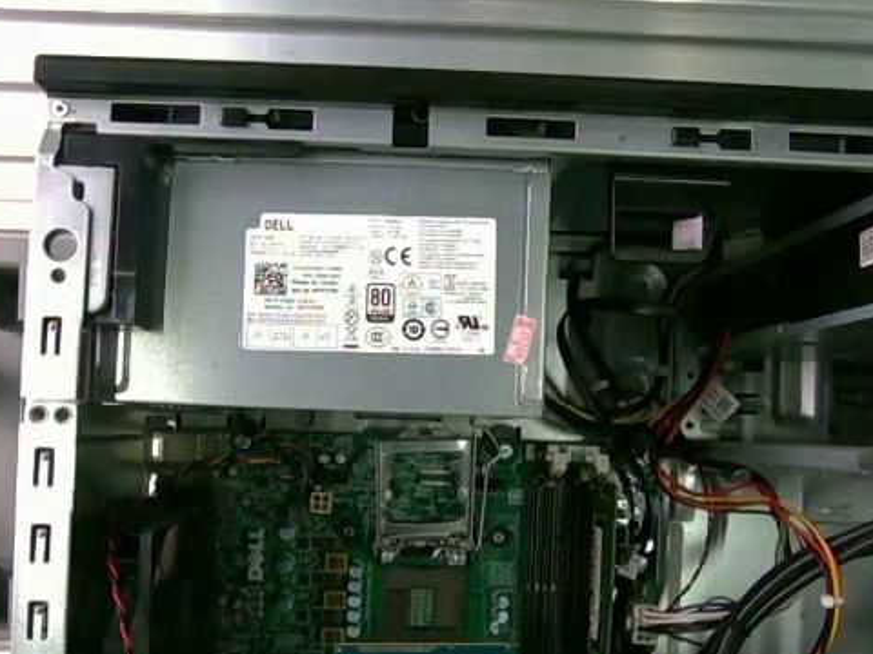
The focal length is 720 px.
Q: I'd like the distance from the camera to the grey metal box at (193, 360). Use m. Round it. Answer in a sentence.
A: In camera coordinates, the grey metal box at (193, 360) has a depth of 0.22 m.
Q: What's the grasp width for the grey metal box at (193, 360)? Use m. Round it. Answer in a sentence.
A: In reality, the grey metal box at (193, 360) is 0.08 m wide.
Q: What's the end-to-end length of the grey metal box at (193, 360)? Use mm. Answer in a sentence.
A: Taking its longest dimension, the grey metal box at (193, 360) measures about 116 mm.
